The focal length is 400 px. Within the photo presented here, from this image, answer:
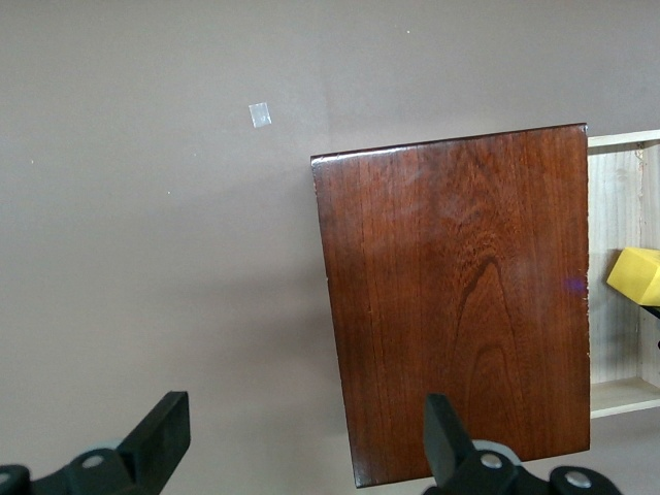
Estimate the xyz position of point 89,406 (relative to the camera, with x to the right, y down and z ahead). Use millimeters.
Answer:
(-371, 236, 602)

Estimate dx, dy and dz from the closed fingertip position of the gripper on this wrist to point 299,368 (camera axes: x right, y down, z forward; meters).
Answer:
(-0.041, 0.116, 0.446)

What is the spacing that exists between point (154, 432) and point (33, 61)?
1.965ft

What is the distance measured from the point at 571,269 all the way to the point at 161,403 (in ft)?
1.266

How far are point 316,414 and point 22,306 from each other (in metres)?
0.459

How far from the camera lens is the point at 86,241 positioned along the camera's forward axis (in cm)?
56.0

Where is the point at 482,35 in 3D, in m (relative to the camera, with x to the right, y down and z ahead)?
(0.204, -0.297, 0.543)

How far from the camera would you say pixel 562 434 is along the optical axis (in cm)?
42.1

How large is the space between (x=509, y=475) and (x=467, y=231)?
0.976 ft

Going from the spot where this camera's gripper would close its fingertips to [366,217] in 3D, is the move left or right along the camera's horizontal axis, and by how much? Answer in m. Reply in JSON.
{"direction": "right", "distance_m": 0.041}

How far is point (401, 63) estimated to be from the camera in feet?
1.783

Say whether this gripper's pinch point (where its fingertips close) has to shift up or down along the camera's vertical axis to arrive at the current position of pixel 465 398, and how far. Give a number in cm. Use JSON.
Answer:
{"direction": "down", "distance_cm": 8.7}

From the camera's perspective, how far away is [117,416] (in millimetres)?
607

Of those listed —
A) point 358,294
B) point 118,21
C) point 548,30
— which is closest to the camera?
point 358,294

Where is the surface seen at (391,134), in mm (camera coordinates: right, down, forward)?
(81, -164, 559)

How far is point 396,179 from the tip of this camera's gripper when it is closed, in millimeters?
244

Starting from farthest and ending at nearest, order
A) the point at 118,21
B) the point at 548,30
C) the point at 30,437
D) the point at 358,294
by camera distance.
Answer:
the point at 30,437, the point at 548,30, the point at 118,21, the point at 358,294

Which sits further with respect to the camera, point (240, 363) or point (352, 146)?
point (240, 363)

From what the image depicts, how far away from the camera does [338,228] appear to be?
0.366 metres

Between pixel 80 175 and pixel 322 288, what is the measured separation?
1.210 ft

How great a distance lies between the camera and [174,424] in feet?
0.453

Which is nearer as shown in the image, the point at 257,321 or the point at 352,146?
the point at 352,146

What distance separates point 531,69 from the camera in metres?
0.555

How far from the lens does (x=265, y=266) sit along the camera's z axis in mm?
581

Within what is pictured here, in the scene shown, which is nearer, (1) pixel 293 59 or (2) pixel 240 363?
(1) pixel 293 59

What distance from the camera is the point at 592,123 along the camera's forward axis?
1.881ft

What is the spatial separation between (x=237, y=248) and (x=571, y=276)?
1.363 ft
